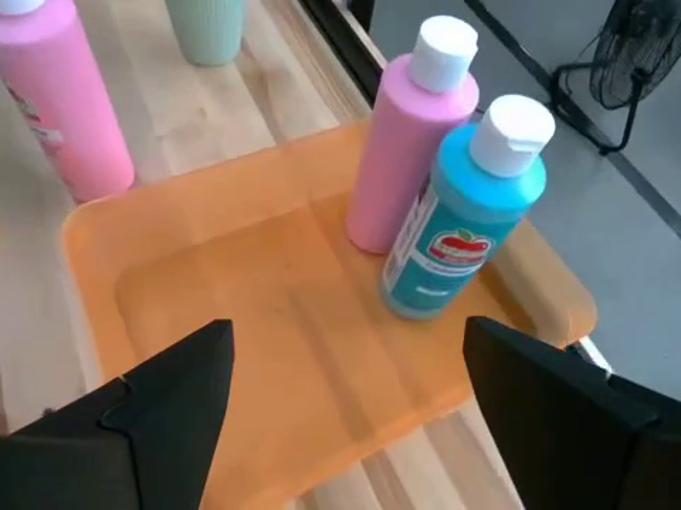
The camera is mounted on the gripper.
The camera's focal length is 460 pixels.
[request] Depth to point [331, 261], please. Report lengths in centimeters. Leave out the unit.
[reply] 32.9
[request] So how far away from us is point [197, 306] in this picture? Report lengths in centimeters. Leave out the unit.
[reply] 29.8
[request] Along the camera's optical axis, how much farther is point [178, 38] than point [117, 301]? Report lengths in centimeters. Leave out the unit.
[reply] 10.3
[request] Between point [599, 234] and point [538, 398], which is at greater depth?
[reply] point [599, 234]
